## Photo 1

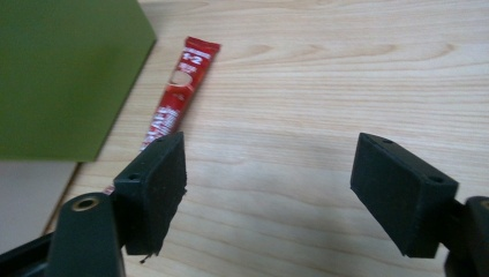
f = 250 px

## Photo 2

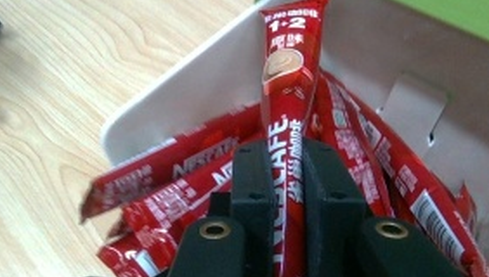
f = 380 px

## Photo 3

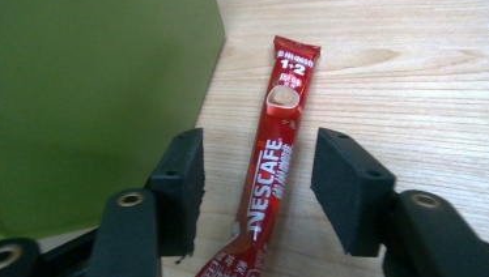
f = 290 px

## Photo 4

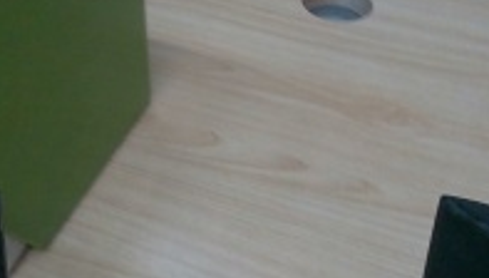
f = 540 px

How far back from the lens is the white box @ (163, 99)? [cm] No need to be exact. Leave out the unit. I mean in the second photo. 14
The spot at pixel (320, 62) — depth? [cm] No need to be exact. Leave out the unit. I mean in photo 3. 16
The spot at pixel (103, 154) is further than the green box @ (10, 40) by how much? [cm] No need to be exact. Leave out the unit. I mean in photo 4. 10
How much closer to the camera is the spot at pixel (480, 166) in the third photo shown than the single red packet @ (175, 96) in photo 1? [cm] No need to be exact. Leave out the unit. 4
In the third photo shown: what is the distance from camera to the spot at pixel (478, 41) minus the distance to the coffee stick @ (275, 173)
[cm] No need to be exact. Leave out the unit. 4
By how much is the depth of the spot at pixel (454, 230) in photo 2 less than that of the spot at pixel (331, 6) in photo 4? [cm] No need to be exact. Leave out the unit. 32
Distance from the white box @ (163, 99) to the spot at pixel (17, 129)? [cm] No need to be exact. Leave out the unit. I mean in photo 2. 19
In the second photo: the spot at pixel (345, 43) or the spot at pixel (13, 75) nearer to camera spot at pixel (345, 43)
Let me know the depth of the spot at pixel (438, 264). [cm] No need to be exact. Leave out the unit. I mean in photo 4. 9
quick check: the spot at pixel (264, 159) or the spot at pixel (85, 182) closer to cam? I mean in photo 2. spot at pixel (264, 159)
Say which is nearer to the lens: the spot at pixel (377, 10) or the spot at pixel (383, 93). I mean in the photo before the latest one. spot at pixel (383, 93)
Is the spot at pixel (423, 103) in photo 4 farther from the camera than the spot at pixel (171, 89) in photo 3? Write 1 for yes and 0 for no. 1
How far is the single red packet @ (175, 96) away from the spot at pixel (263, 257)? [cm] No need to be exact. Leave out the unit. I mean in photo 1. 11
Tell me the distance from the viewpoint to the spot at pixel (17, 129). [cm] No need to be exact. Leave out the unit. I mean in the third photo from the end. 28
